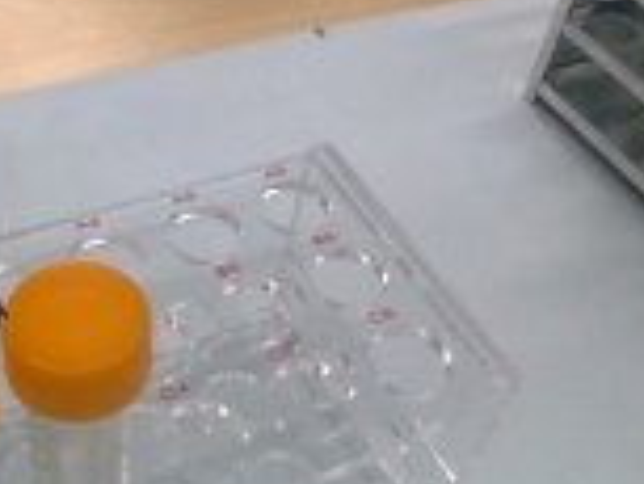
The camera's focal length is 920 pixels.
Question: For my depth test, please say which of pixel (115, 166) and the orange-capped tube @ (73, 448) is the farther object.
Answer: Pixel (115, 166)

Question: From the camera, how far is pixel (115, 330)? I need it in inches.
Answer: 4.9 inches

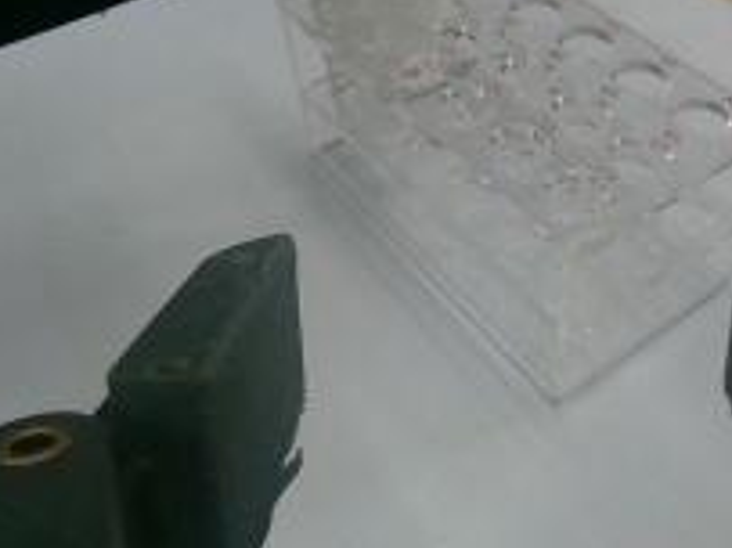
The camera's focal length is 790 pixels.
Question: For my depth test, please say which of pixel (52, 484) and pixel (434, 492) is the farther object.
Answer: Pixel (434, 492)

Question: From the camera, how far is pixel (542, 16)? I need it in inches.
Answer: 10.1 inches

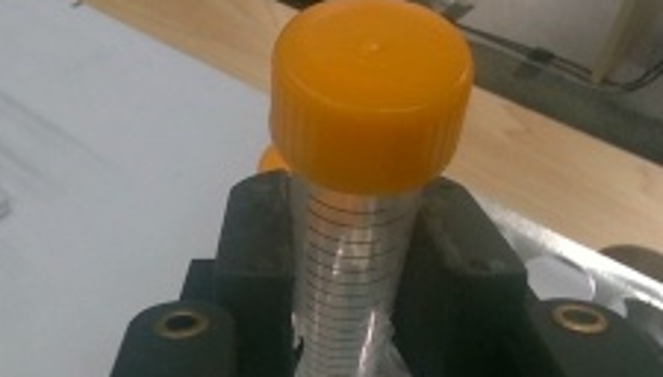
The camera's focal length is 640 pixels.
Question: For my depth test, please say which of pixel (655, 16) and pixel (328, 298) is the farther object.
Answer: Pixel (655, 16)

Question: From the camera, how far is the orange-capped tube @ (366, 189)? I need it in inches.
Answer: 2.7 inches

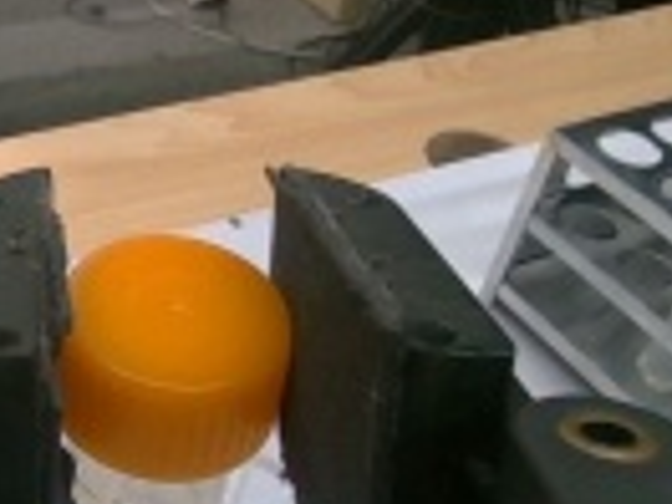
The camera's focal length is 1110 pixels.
Question: For my depth test, please say which of pixel (246, 12) and the orange-capped tube @ (150, 481) is the farther object.
Answer: Pixel (246, 12)

Question: From the camera, how far is pixel (318, 160)? I need it in inches.
Answer: 19.7 inches

